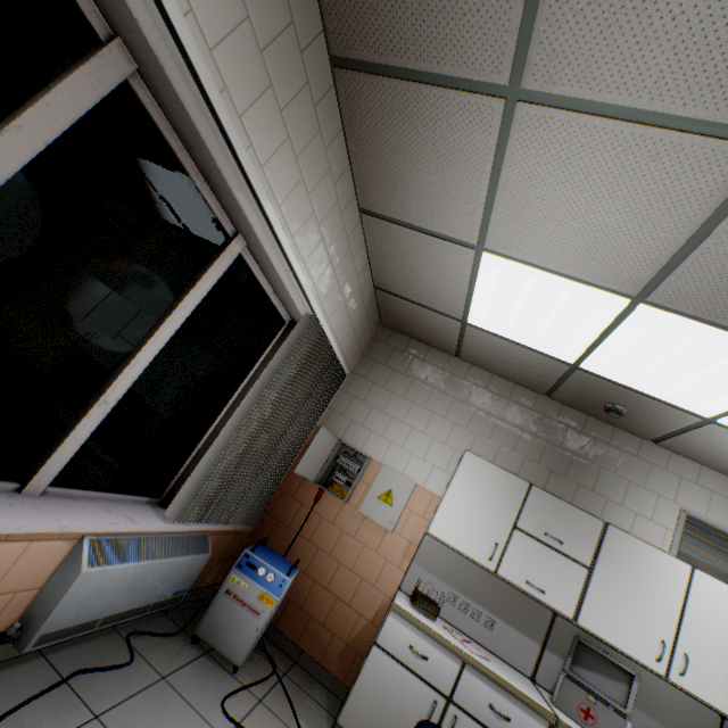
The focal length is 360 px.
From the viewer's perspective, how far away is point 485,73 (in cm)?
161

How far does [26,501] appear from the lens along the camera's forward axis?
5.25 ft

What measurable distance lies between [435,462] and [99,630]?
2855 millimetres

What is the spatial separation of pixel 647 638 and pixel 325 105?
415 cm

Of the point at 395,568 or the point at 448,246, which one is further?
the point at 395,568

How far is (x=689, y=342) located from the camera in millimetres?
2270

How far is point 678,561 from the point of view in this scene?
109 inches

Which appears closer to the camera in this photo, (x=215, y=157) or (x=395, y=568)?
(x=215, y=157)

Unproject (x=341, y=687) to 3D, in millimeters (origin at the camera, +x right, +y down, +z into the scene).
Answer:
(-187, 2730, 3070)

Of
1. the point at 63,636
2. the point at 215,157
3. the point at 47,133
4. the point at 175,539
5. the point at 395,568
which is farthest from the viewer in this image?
the point at 395,568

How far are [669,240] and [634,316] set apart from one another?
637mm

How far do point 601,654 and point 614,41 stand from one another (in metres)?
3.88

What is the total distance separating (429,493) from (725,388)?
2.40 meters

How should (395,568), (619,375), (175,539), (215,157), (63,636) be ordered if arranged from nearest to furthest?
(215,157), (63,636), (175,539), (619,375), (395,568)

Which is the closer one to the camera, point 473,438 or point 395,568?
point 395,568

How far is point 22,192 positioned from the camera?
1237mm

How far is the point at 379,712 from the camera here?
2535mm

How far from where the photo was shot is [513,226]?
2221 mm

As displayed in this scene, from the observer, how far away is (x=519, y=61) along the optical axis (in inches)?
59.9

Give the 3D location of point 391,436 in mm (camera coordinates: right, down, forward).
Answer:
(298, 772, 3893)

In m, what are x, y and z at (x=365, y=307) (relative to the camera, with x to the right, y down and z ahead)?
(0.02, -0.59, 3.84)

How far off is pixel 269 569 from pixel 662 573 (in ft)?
9.77

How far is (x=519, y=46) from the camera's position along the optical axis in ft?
4.84
